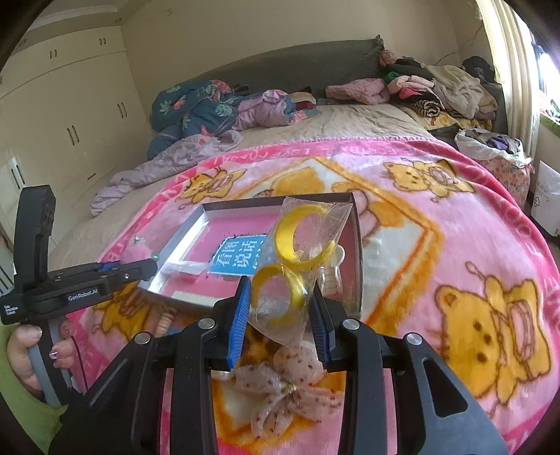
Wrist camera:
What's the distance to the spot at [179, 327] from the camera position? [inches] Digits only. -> 9.7
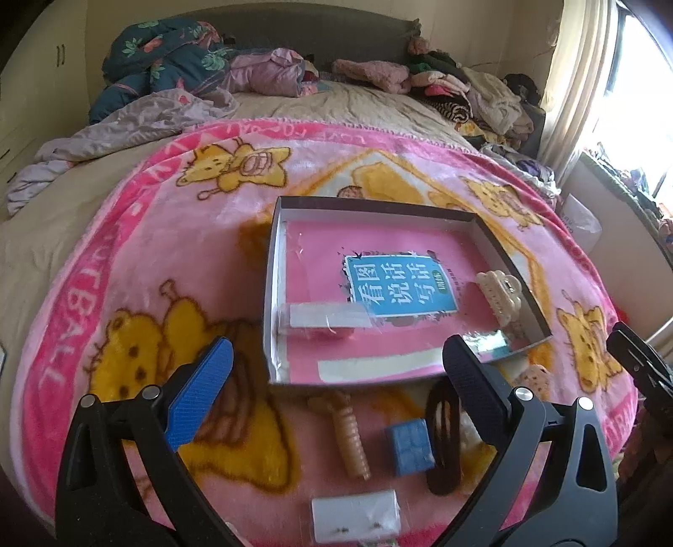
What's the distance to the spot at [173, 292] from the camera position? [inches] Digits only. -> 9.1
